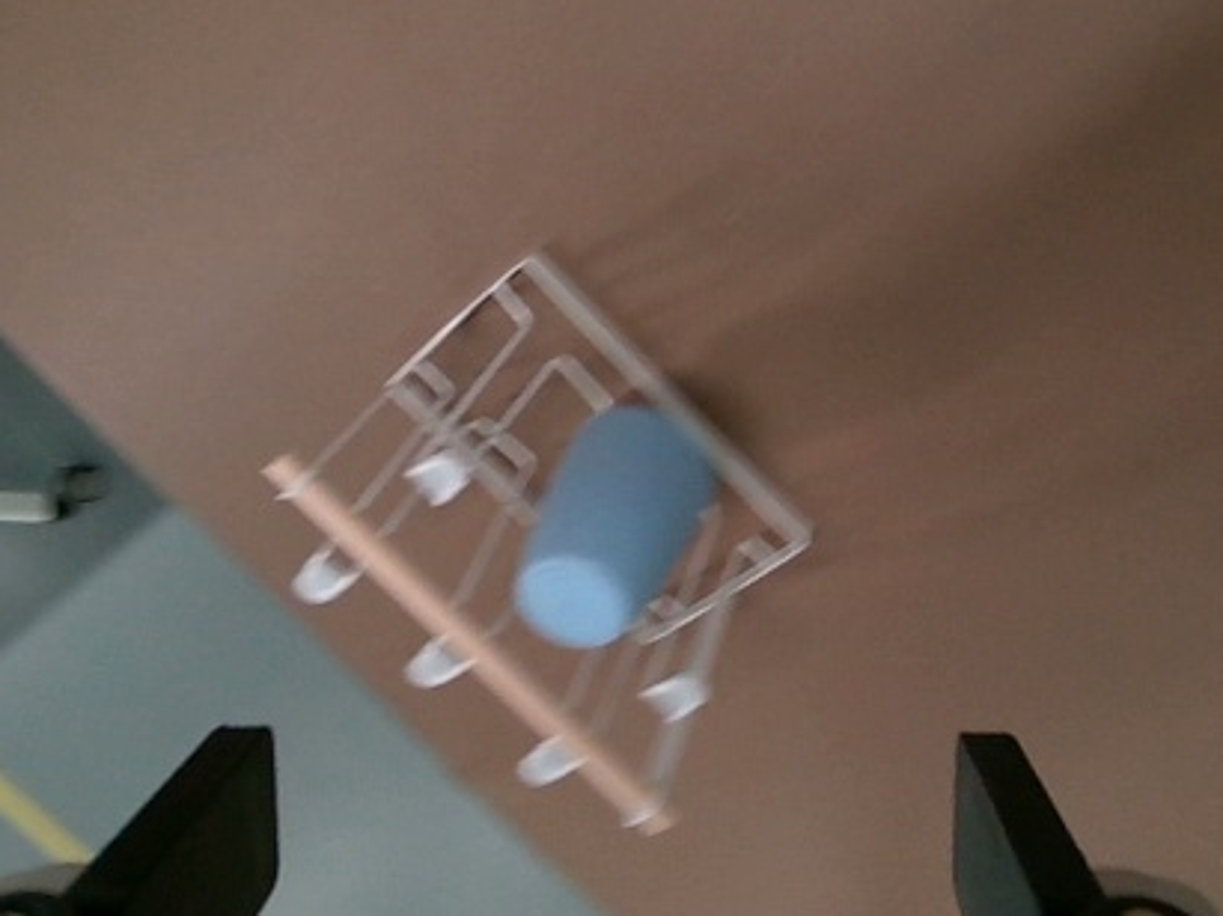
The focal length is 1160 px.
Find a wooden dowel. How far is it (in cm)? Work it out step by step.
Location: (471, 637)
Edges: (272, 461), (663, 828)
Size in the image = sqrt((663 - 272)^2 + (828 - 461)^2) = 536 px
Real size ≈ 25.1 cm
Depth = focal length * real size / size in the image = 1160 * 25.1 / 536 = 54.3 cm
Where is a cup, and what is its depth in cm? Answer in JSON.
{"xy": [617, 527], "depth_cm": 54.3}
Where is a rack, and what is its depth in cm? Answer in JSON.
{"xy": [483, 358], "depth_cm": 65.5}
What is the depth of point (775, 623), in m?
0.694
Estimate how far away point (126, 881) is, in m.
0.115
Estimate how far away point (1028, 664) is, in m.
0.664
